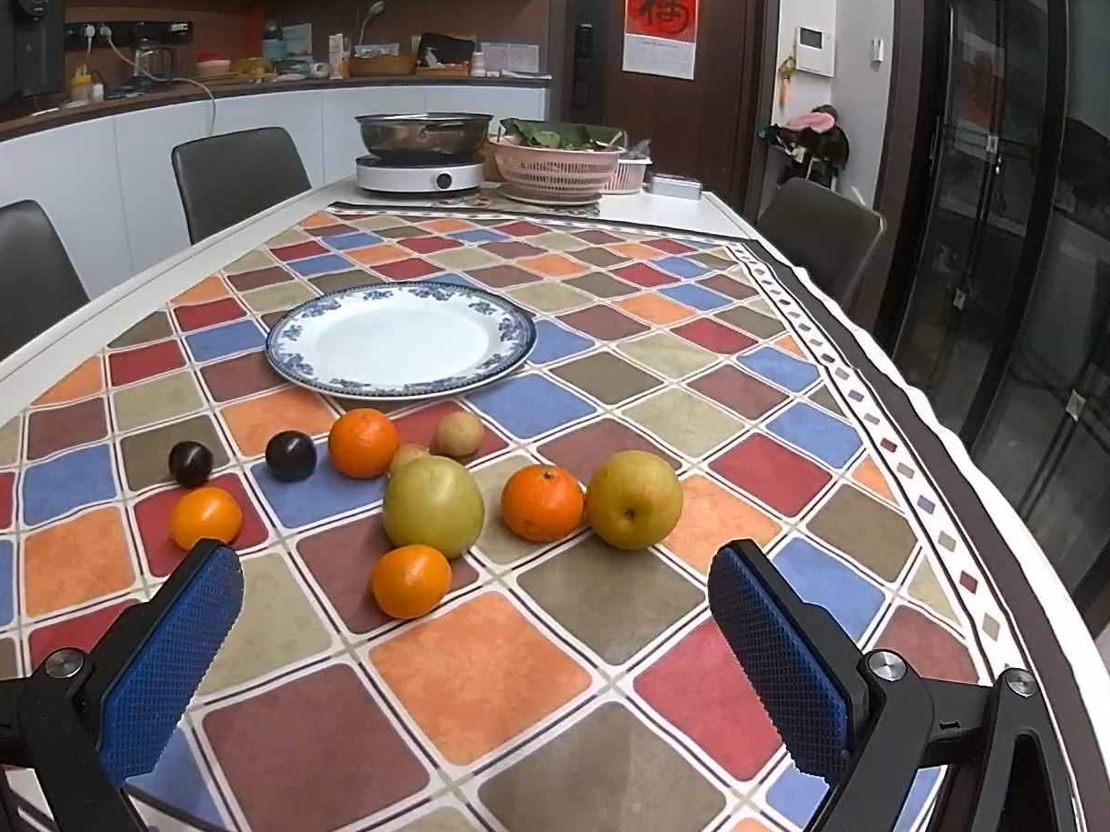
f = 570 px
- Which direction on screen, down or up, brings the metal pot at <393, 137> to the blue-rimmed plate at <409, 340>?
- down
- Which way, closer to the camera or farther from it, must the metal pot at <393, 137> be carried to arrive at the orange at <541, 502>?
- closer
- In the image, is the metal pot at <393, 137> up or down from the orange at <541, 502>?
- up
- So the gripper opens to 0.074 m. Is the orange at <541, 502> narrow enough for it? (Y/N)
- Y
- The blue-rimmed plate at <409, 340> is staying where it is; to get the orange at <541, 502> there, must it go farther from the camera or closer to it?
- farther
